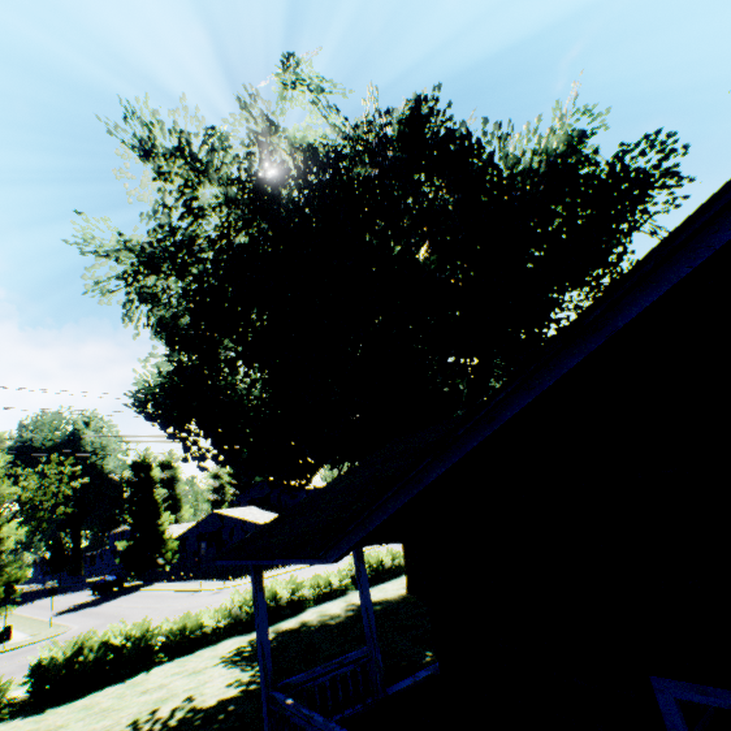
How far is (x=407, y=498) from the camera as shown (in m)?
4.02

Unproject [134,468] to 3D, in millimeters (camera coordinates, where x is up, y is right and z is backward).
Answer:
(-13082, -29151, -50637)

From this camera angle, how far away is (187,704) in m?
10.3

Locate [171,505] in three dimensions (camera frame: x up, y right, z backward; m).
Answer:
(-25.87, -35.97, -74.21)

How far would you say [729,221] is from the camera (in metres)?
2.29

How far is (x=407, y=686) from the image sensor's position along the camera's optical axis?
9.06 meters

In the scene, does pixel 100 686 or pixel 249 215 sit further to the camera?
pixel 249 215

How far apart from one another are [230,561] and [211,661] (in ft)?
30.0

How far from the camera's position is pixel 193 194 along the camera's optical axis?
17873 millimetres

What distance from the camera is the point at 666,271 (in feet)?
8.17

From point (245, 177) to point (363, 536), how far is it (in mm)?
18482

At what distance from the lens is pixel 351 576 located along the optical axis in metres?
23.3

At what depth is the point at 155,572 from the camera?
46.0 meters

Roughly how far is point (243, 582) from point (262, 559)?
99.1 feet

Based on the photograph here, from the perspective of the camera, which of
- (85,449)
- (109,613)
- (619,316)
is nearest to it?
(619,316)

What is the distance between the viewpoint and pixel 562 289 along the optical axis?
2031cm

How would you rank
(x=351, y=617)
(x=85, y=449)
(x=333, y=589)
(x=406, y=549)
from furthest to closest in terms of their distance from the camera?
(x=85, y=449) > (x=333, y=589) > (x=406, y=549) > (x=351, y=617)

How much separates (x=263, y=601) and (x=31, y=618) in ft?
124

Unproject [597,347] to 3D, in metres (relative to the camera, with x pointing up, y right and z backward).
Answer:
(0.11, 1.49, -2.77)

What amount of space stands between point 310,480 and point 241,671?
7.34 meters

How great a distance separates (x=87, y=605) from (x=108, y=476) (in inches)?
1696

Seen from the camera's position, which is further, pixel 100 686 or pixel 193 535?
pixel 193 535

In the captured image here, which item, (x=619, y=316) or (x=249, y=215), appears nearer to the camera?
(x=619, y=316)
